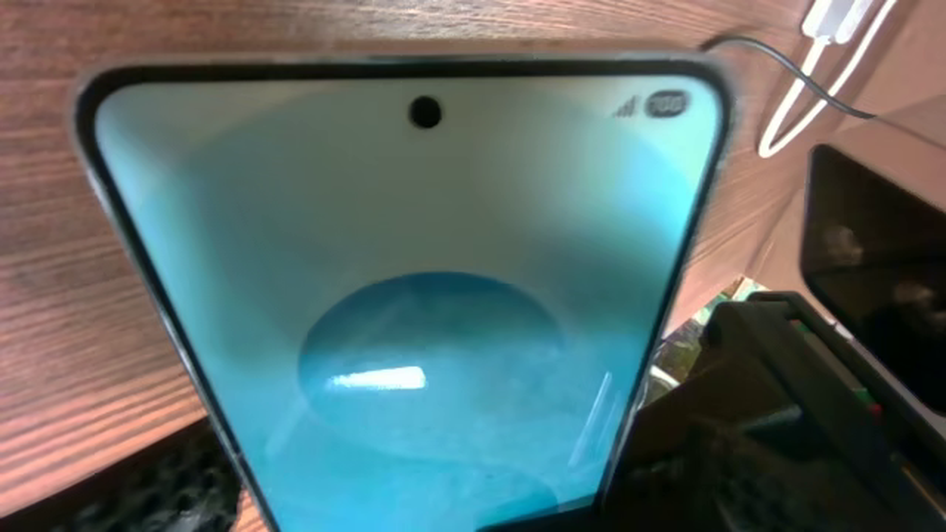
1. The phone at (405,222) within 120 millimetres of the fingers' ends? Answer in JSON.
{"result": true}
